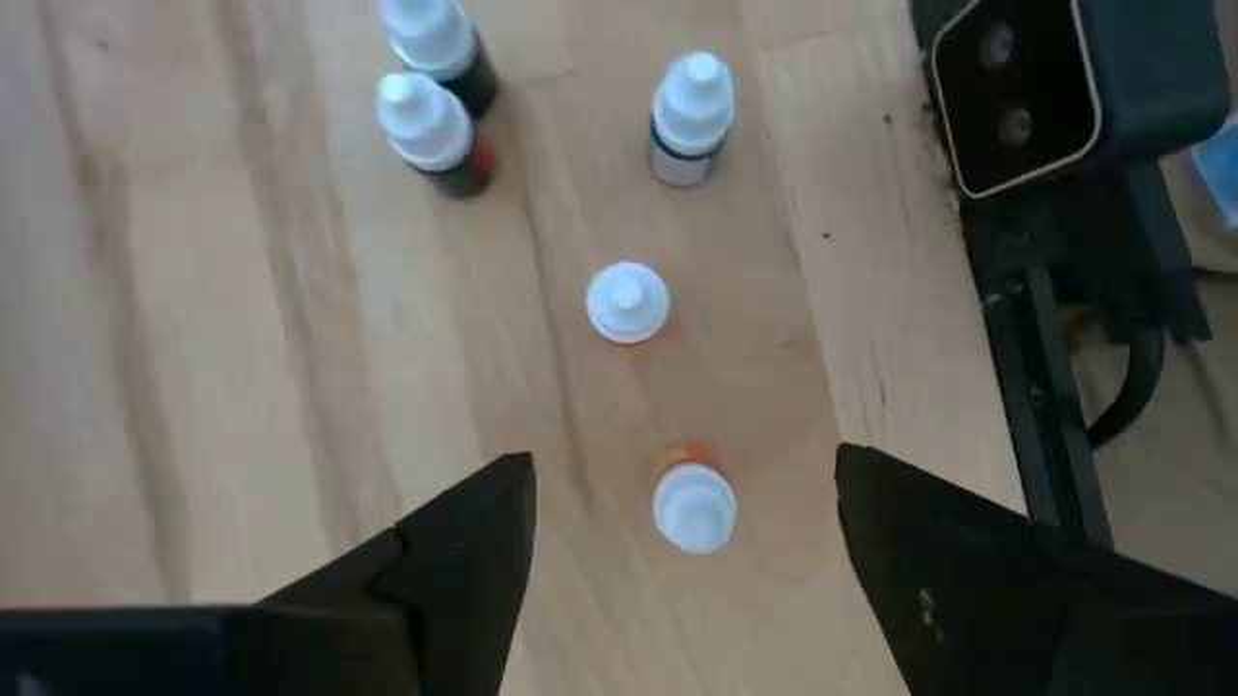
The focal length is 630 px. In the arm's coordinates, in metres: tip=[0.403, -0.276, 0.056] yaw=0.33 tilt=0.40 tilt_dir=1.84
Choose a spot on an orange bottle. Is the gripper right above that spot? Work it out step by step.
Orange bottle: pixel (689, 499)
Spot straight below the gripper: (657, 437)
Gap right in the picture ≈ 0.003 m
Gap up in the picture ≈ -0.009 m
Picture right, in the arm's axes = (cos(yaw), sin(yaw)) = (cos(0.33), sin(0.33)) = (0.946, 0.324)
Picture up, in the arm's axes = (-sin(yaw), cos(yaw)) = (-0.324, 0.946)
Move = gap right × picture right + gap up × picture up = 0.003 × (0.946, 0.324) + (-0.009) × (-0.324, 0.946) = (0.006, -0.008) m
New position = tip + move = (0.403, -0.276) + (0.006, -0.008) = (0.409, -0.284) m
Length of the move = √(0.006² + (-0.008)²) = 0.010 m
Lined up (within 0.02 m)? 0.010 < 0.02, so yes
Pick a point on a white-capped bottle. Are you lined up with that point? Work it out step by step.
White-capped bottle: pixel (625, 304)
Spot straight below the gripper: (657, 437)
Gap right in the picture ≈ -0.010 m
Gap up in the picture ≈ 0.030 m
Picture right, in the arm's axes = (cos(yaw), sin(yaw)) = (cos(0.33), sin(0.33)) = (0.946, 0.324)
Picture up, in the arm's axes = (-sin(yaw), cos(yaw)) = (-0.324, 0.946)
Move = gap right × picture right + gap up × picture up = -0.010 × (0.946, 0.324) + 0.030 × (-0.324, 0.946) = (-0.019, 0.025) m
New position = tip + move = (0.403, -0.276) + (-0.019, 0.025) = (0.384, -0.251) m
Length of the move = √((-0.019)² + 0.025²) = 0.031 m
Lined up (within 0.02 m)? 0.031 ≥ 0.02, so no
